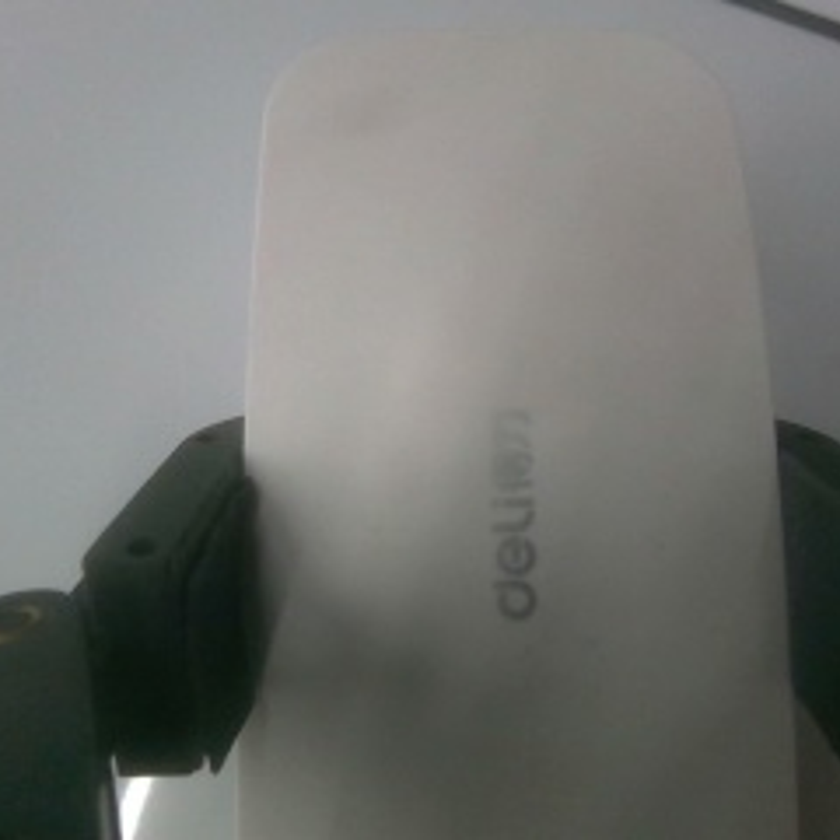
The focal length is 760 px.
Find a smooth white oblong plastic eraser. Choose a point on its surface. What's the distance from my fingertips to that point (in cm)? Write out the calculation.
Where the fingertips would meet: pixel (492, 470), depth ≈ 11.4 cm
Smooth white oblong plastic eraser: pixel (512, 463), depth ≈ 8.1 cm
Ahead = object depth - fingertip depth = 8.1 - 11.4 = -3.3 cm
Right of the fingertips ≈ 0.0 cm
Down from the fingertips ≈ -0.3 cm
Total distance = sqrt(ahead^2 + right^2 + down^2) = sqrt((-3.3)^2 + 0.0^2 + (-0.3)^2) = 3.3 cm
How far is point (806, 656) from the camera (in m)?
0.078
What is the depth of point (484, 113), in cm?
9.1
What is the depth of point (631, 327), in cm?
8.5
